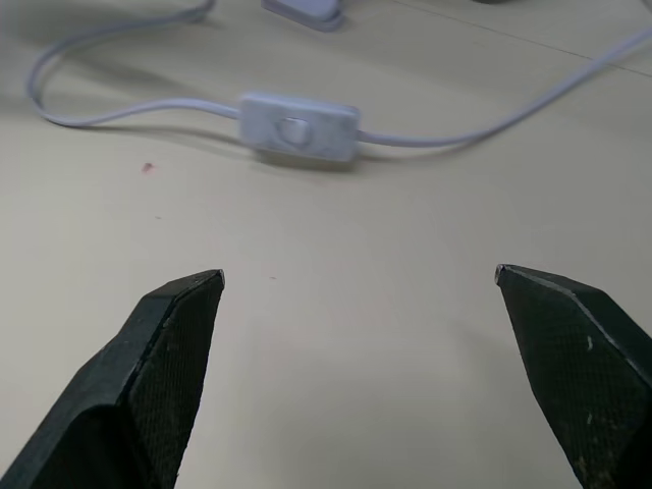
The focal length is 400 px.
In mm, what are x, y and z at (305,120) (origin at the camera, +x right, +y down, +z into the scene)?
(-8, -59, 194)

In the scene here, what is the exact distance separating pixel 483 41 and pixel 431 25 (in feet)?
0.130

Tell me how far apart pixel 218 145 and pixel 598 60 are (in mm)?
246

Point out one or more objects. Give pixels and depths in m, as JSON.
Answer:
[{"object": "switch", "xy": [299, 127], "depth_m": 0.196}]

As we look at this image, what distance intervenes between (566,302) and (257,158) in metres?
0.170

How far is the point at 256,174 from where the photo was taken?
0.207 metres

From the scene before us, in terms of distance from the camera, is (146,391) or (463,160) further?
(463,160)

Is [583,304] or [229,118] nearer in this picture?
[583,304]

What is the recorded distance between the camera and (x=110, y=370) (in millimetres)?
60

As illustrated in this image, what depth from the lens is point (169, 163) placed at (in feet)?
0.694

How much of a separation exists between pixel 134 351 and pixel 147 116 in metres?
0.205

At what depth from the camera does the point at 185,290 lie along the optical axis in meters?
0.079

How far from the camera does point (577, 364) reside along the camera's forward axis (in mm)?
70

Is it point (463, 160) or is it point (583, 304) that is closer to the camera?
point (583, 304)

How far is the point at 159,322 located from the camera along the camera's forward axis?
68mm

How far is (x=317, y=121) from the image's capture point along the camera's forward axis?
0.193m

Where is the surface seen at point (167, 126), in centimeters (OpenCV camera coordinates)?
(-8.7, -6.6, 22.7)

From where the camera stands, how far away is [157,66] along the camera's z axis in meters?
0.260
